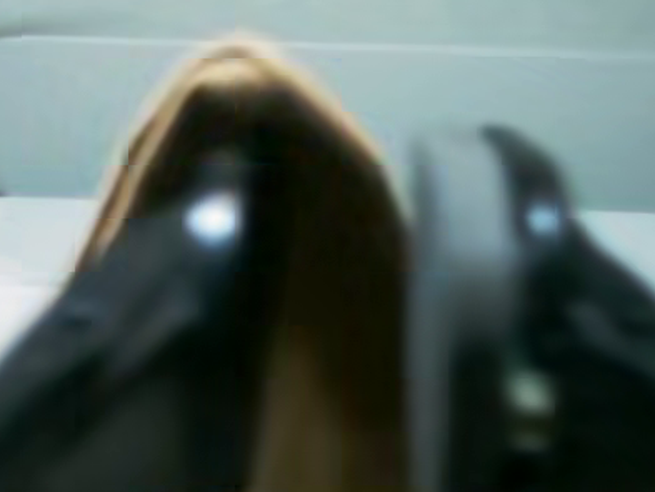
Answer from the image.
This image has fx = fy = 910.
Along the viewing direction, how far away is the point at [27, 266], in cm?
47.4 cm

Are the camera and the point at [480, 44] separated by more than 80 cm?
nope

I need the actual distance from the point at [559, 115] to the point at [75, 57], not the on-screen one. Measure in cm.
23.5 cm

Distance between the point at [27, 266] and the point at [480, 44] please
Measure in cm.
25.5 cm

camera to the point at [75, 57] distance pls
Measure in cm.
43.0 cm

From the point at [75, 25], how far is the point at [190, 47], in cm?
5.2 cm

the point at [652, 90] further than 20 cm from cam
yep

